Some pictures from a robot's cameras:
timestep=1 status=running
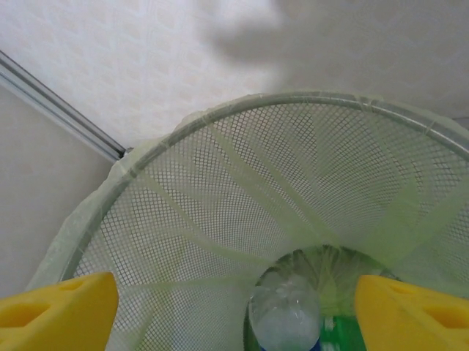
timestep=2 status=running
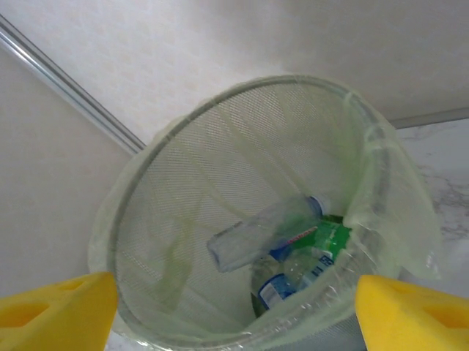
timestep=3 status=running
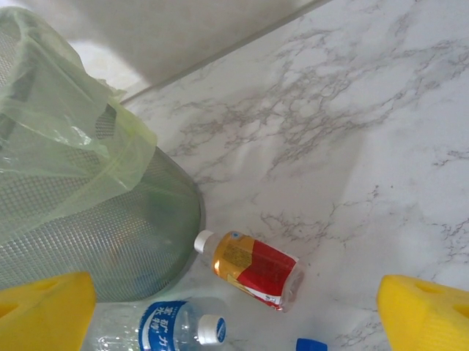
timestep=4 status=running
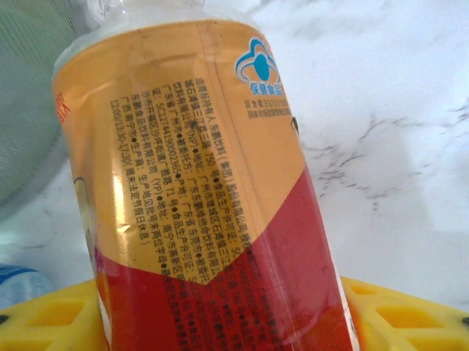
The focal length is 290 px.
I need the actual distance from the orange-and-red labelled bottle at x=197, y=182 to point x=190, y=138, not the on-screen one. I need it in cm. 1.0
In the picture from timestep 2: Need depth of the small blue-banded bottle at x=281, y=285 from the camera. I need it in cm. 40.6
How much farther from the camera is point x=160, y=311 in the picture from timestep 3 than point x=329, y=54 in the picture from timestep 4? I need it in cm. 15.4
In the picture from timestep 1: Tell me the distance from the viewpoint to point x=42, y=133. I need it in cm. 61.3
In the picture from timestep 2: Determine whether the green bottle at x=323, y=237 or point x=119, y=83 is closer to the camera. green bottle at x=323, y=237
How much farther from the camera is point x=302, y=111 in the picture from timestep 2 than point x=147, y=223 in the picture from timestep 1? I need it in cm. 7.0
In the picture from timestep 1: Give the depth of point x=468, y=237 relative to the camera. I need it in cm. 14.7
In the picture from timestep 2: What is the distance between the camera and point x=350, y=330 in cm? 25.5
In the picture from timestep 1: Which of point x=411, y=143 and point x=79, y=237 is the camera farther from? point x=79, y=237
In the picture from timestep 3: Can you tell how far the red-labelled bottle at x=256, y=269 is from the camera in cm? 29.7
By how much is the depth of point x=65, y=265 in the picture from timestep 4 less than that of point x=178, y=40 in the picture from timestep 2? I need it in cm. 33.7
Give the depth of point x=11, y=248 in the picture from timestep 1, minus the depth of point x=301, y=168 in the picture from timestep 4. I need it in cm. 48.6
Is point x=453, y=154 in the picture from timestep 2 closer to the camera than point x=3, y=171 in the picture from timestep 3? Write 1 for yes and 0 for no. 0
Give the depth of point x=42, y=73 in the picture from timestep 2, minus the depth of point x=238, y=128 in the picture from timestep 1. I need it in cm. 44.9
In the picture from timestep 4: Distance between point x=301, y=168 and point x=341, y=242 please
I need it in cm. 11.0
